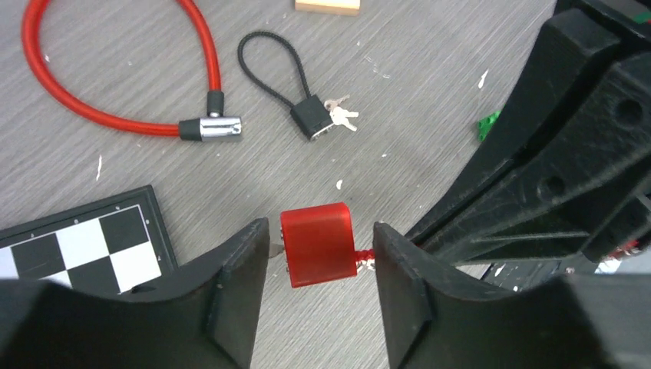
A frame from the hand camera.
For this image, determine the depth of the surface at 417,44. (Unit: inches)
16.0 in.
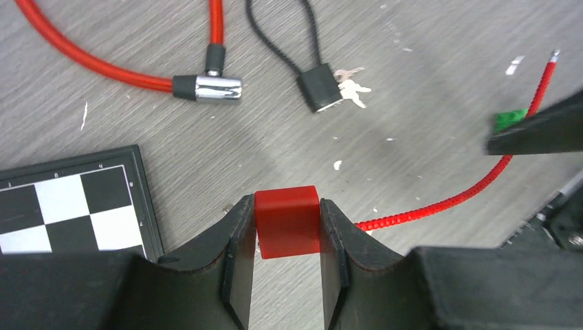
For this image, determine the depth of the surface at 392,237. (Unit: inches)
12.4 in.
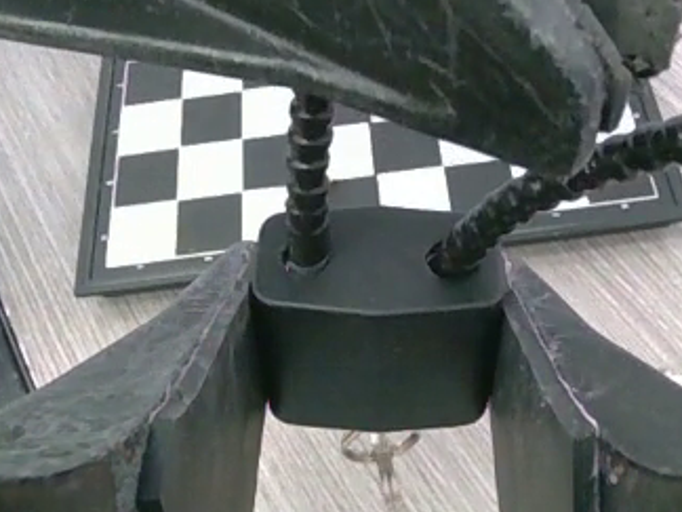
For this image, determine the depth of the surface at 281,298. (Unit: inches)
5.0 in.
